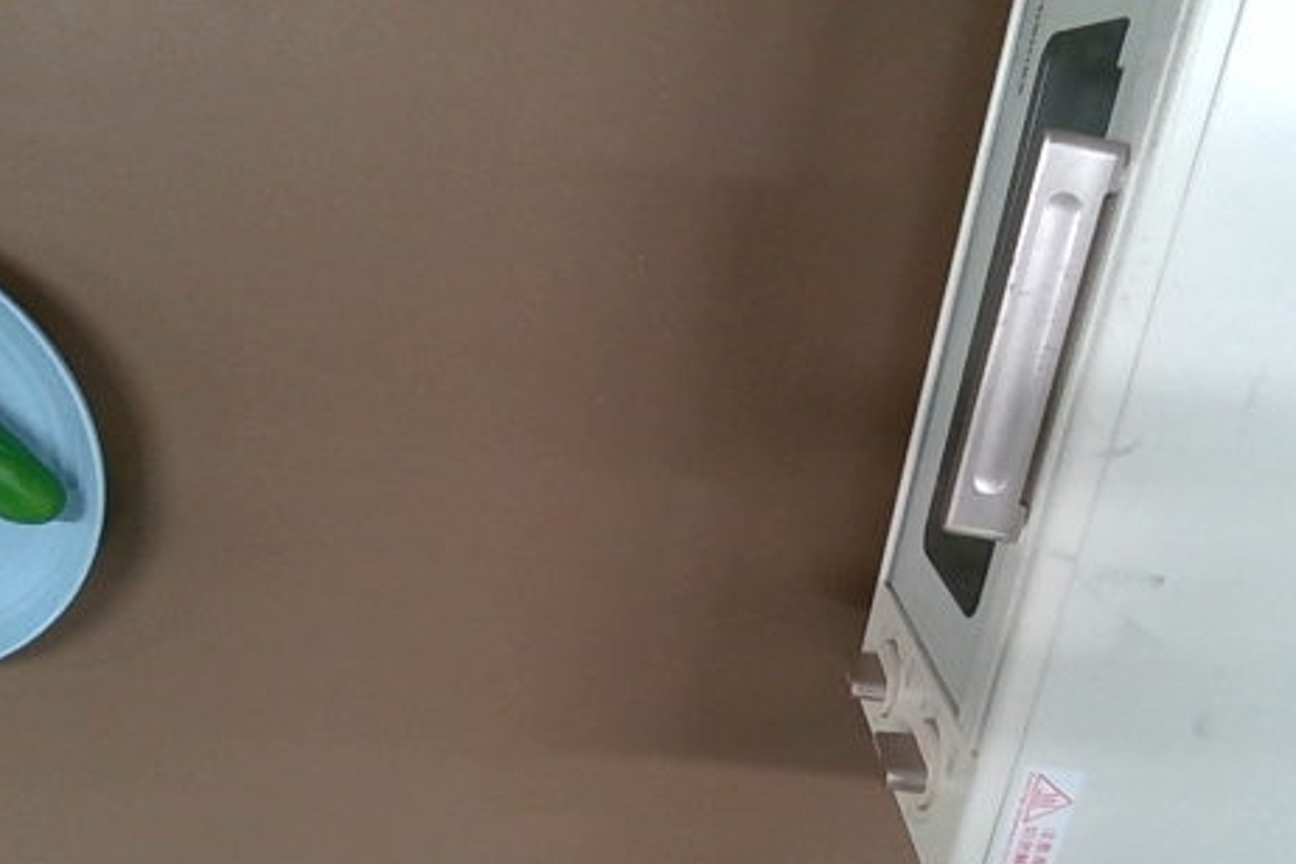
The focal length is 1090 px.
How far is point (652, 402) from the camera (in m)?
0.54
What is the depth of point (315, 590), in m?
0.55
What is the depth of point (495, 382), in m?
0.53
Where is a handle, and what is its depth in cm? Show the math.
Position in the image: (1081, 166)
Edge pixels: (982, 537), (1086, 138)
Size in the image = sqrt((1086 - 982)^2 + (537 - 138)^2) = 412 px
Real size: about 13.2 cm
Distance from the camera = focal length * real size / size in the image = 1090 * 13.2 / 412 = 34.9 cm
